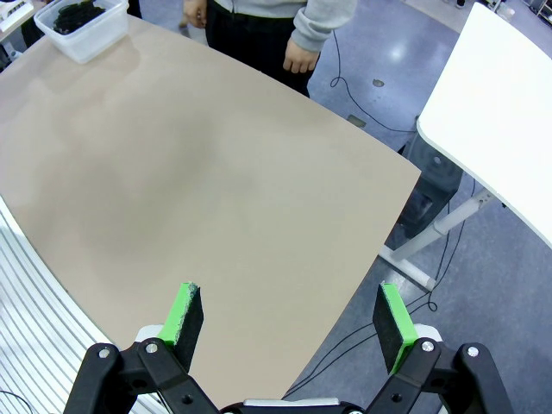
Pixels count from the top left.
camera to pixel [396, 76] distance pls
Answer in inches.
77.3 in
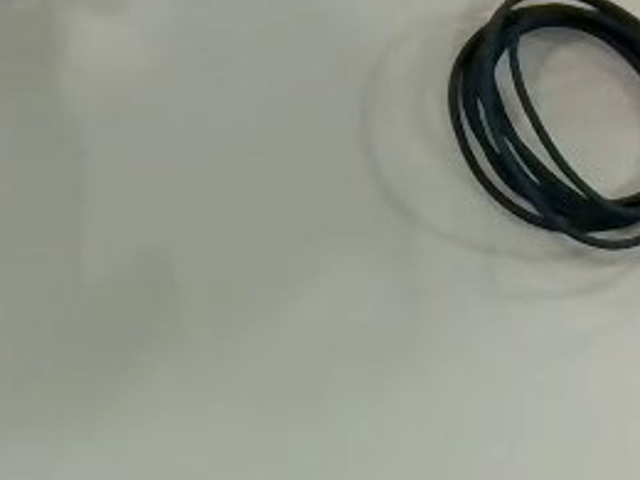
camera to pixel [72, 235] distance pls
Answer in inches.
15.1 in
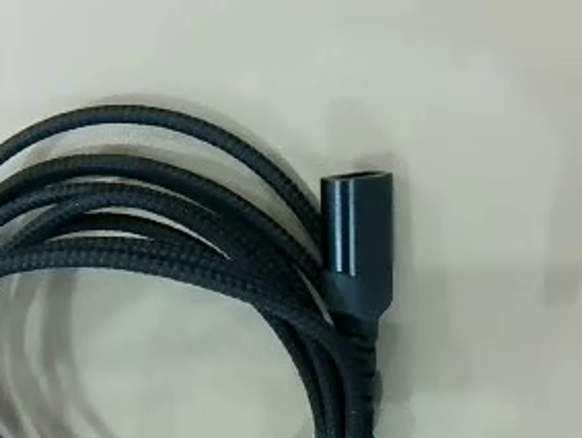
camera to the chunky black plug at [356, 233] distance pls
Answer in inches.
6.3 in
